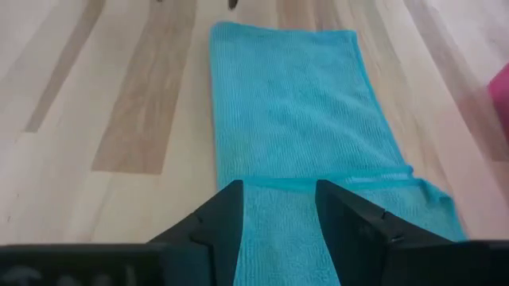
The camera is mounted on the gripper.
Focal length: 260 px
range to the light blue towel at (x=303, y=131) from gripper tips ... 10.6 centimeters.
